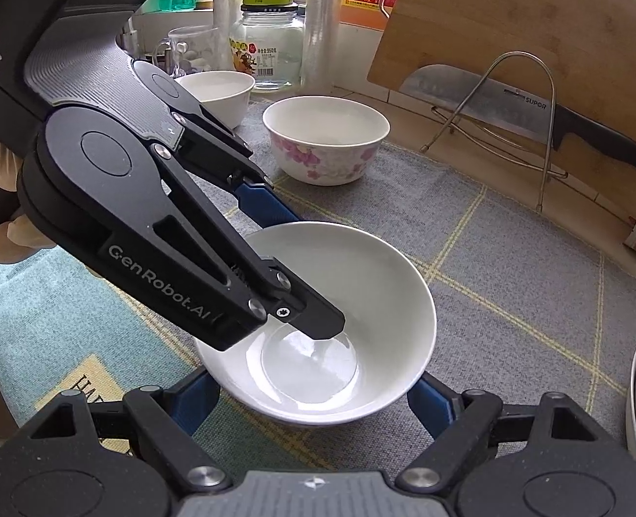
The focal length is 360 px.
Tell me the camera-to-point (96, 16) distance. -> About 0.082 m.
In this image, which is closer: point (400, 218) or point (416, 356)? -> Point (416, 356).
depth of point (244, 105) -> About 0.359 m.
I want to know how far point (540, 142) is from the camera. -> About 0.309 m.
